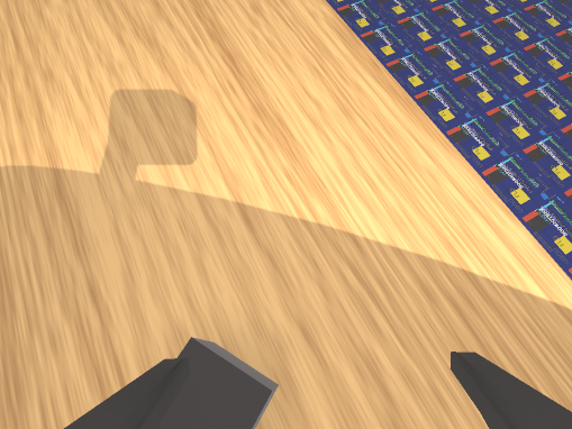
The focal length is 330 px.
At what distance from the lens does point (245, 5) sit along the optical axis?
0.353 meters

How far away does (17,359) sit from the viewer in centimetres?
22.2

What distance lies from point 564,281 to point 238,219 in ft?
0.782

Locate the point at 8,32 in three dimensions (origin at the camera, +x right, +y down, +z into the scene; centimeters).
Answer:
(-27.1, -18.0, 34.6)

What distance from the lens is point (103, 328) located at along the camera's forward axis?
8.91 inches

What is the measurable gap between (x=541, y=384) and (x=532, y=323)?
0.036 m

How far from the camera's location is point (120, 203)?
0.861 feet

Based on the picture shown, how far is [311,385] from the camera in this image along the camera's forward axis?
20.5 centimetres

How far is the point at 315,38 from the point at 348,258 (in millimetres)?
230

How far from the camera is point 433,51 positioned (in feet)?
4.559

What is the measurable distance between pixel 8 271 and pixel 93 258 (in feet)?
0.182

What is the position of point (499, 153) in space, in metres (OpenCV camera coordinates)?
(0.797, -0.229, 1.166)

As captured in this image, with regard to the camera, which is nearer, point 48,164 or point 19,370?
point 19,370

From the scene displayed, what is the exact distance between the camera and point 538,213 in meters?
1.063

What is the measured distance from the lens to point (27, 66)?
1.066 feet
